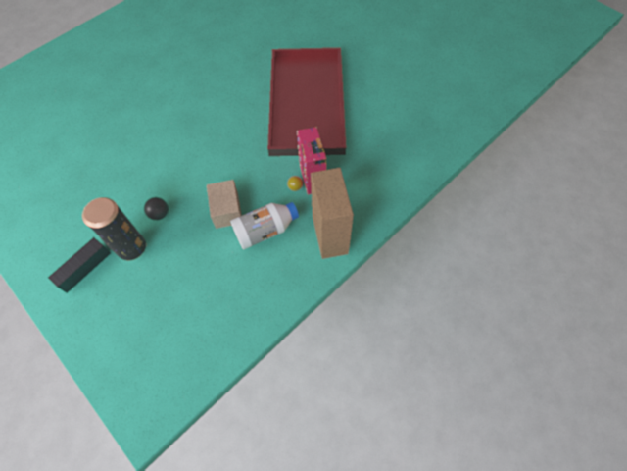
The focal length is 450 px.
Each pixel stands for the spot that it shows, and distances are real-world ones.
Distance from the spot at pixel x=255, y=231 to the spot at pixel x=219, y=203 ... 9 centimeters
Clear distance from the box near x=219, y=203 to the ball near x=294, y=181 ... 10 centimeters
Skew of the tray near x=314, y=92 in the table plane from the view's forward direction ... 1 deg
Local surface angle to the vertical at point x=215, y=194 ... 90 deg
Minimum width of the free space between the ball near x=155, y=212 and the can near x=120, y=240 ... 3 centimeters
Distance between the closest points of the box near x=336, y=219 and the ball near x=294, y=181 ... 6 centimeters
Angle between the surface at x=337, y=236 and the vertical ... 0 deg
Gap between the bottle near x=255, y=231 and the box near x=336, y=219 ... 3 centimeters
